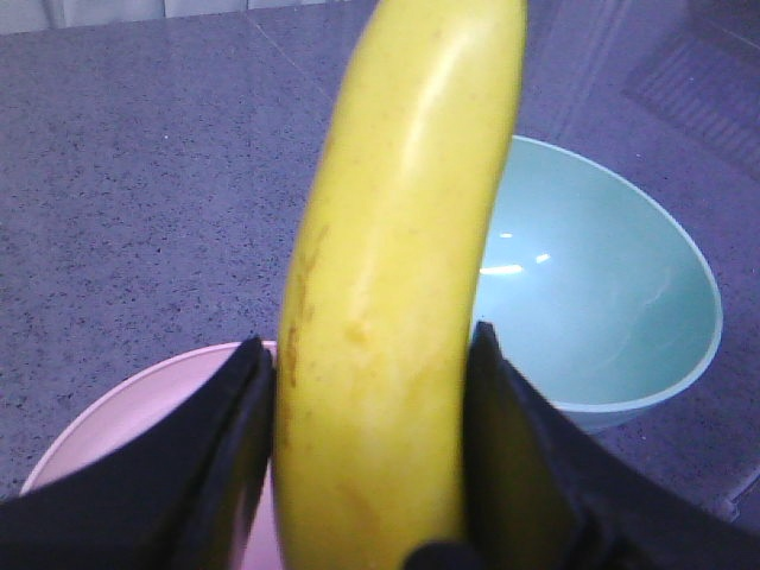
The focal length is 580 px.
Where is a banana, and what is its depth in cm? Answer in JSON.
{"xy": [373, 337], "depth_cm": 9.8}
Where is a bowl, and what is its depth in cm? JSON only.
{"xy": [597, 296], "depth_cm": 36.8}
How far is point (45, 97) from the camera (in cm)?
48.0
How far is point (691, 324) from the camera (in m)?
0.30
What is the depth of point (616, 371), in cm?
33.2
